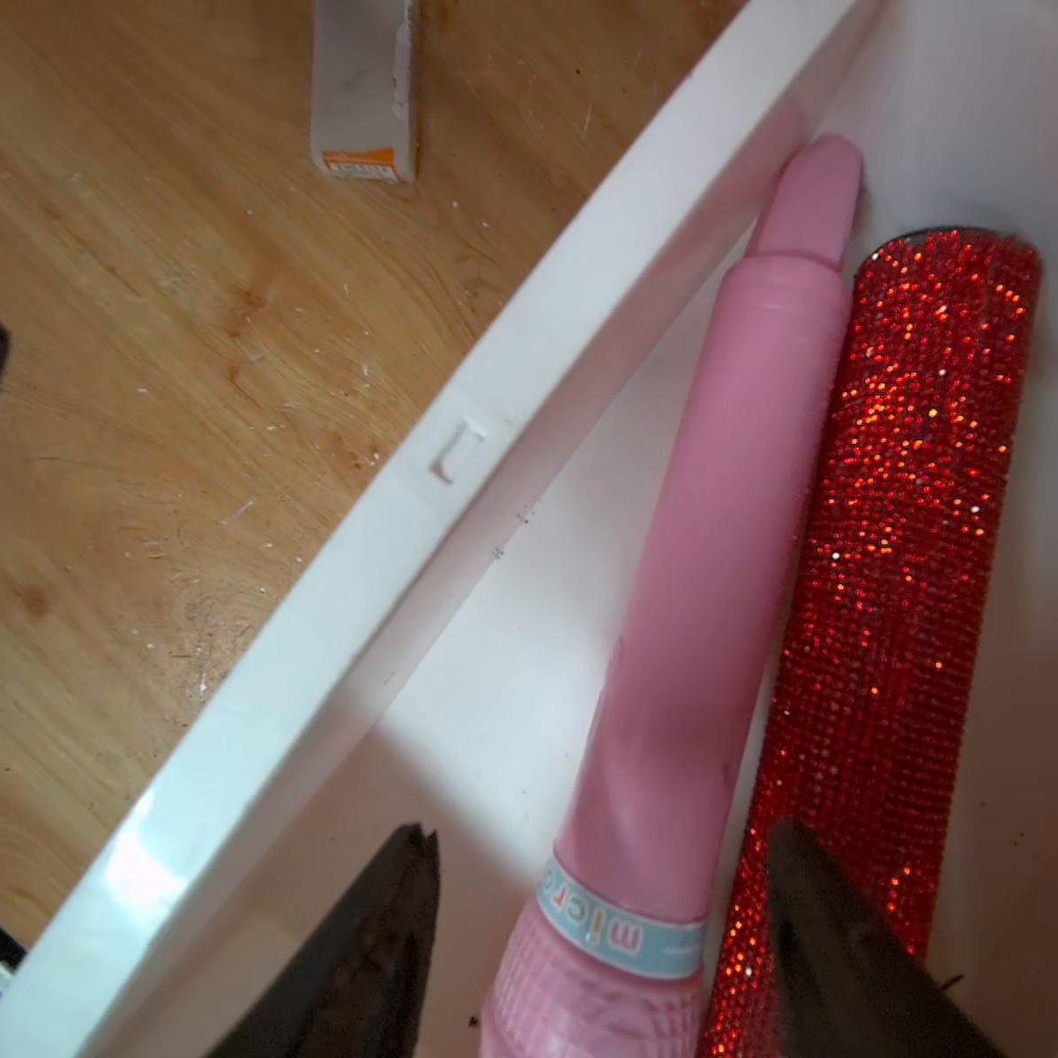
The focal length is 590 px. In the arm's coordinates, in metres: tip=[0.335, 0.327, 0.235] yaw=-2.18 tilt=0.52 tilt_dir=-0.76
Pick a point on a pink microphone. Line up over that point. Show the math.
Pink microphone: at (600, 975)
Going straight down, the gripper lands at: (596, 795)
Gap right in the image ~ 0.001 m
Gap up in the image ~ -0.028 m
Image right, in the arm's axes = (cos(yaw), sin(yaw)) = (cos(-2.18), sin(-2.18)) = (-0.572, -0.820)
Image up, in the arm's axes = (-sin(yaw), cos(yaw)) = (0.820, -0.572)
Move = gap right * image right + gap up * image up = 0.001 * (-0.572, -0.820) + (-0.028) * (0.820, -0.572) = (-0.024, 0.015) m
Target = tip + move = (0.335, 0.327) + (-0.024, 0.015) = (0.311, 0.342) m
Length of the move = sqrt((-0.024)**2 + 0.015**2) = 0.028 m
Lined up to begin with (within 0.02 m)? 0.028 >= 0.02, so no
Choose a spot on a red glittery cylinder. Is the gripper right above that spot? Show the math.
Red glittery cylinder: at (906, 504)
Going straight down, the gripper lands at: (596, 795)
Gap right in the image ~ 0.065 m
Gap up in the image ~ 0.056 m
Image right, in the arm's axes = (cos(yaw), sin(yaw)) = (cos(-2.18), sin(-2.18)) = (-0.572, -0.820)
Image up, in the arm's axes = (-sin(yaw), cos(yaw)) = (0.820, -0.572)
Move = gap right * image right + gap up * image up = 0.065 * (-0.572, -0.820) + 0.056 * (0.820, -0.572) = (0.009, -0.085) m
Target = tip + move = (0.335, 0.327) + (0.009, -0.085) = (0.344, 0.242) m
Length of the move = sqrt(0.009**2 + (-0.085)**2) = 0.085 m
Lined up (within 0.02 m)? 0.085 >= 0.02, so no
